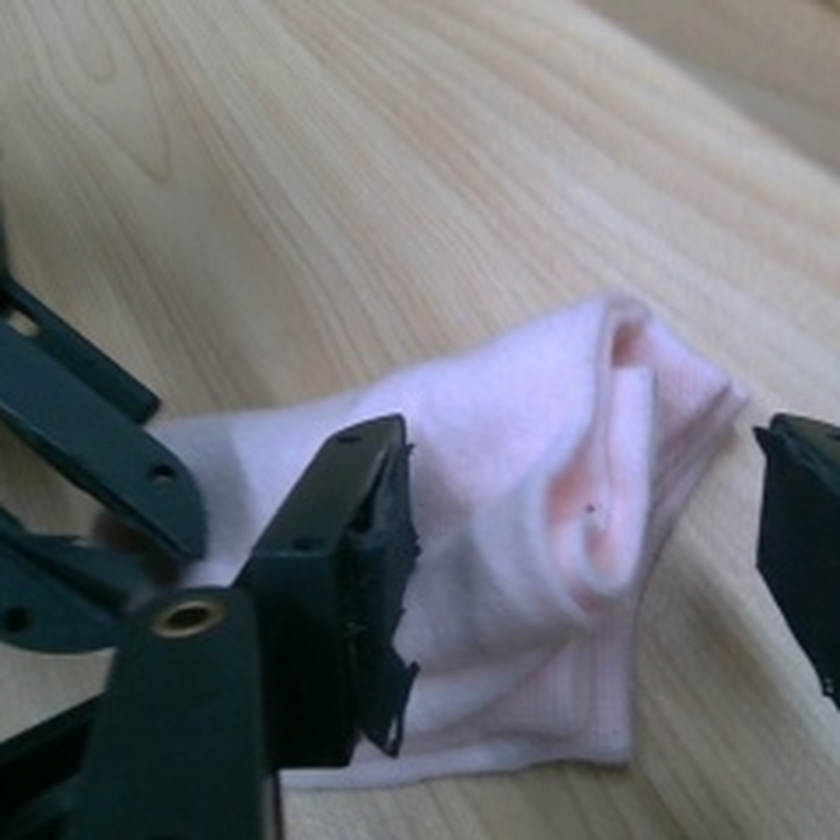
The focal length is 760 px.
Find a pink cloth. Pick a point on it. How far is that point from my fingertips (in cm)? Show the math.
Where the fingertips would meet: at (580, 464), depth ≈ 11.2 cm
Pink cloth: at (568, 421), depth ≈ 9.1 cm
Forward = object depth - fingertip depth = 9.1 - 11.2 = -2.1 cm
Right of the fingertips ≈ -0.3 cm
Down from the fingertips ≈ -0.6 cm
Distance = sqrt(forward^2 + right^2 + down^2) = sqrt((-2.1)^2 + (-0.3)^2 + (-0.6)^2) = 2.2 cm
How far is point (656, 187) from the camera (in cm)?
16.3
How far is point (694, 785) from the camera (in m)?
0.11
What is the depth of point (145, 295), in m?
0.16
